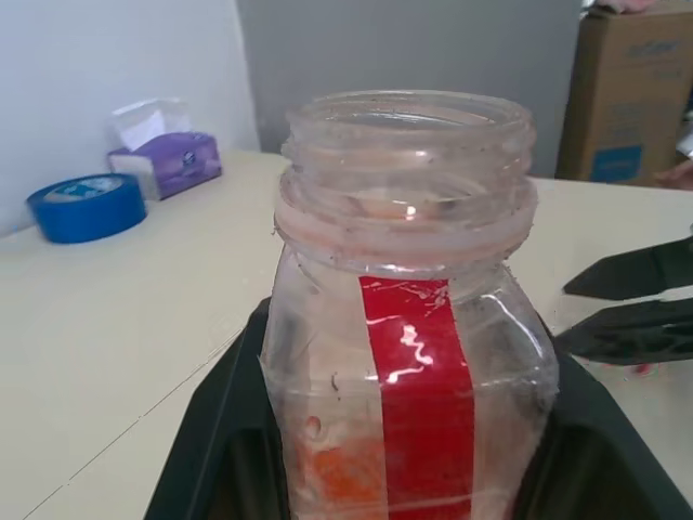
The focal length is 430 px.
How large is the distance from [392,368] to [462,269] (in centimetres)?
1.8

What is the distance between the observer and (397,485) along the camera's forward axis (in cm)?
6.0

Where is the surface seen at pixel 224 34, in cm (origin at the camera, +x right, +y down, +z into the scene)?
(-20.5, -38.3, 71.1)

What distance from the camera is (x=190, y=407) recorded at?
0.063m

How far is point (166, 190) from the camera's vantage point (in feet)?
1.868

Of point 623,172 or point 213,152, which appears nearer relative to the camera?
point 213,152

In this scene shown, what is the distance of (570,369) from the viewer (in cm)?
6.8

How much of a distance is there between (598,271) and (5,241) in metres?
0.593

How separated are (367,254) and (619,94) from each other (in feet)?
3.317

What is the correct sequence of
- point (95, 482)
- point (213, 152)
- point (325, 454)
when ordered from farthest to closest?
point (213, 152) > point (95, 482) > point (325, 454)

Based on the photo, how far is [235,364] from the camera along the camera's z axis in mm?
68

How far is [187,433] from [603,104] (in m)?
1.016

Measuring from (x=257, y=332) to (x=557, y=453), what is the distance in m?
0.049

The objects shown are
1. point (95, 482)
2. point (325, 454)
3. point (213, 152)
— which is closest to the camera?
point (325, 454)

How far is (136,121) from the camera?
56.7 centimetres

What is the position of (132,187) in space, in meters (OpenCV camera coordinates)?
(-0.254, -0.088, 0.504)

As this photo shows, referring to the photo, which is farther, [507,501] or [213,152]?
[213,152]

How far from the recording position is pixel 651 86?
2.775 feet

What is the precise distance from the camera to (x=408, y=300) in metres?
0.063

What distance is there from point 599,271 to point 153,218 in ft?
1.550

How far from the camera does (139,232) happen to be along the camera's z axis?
48.6 cm

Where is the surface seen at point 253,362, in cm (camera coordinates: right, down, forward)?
(-1.5, 1.6, 6.8)

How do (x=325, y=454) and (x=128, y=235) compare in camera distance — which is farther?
(x=128, y=235)
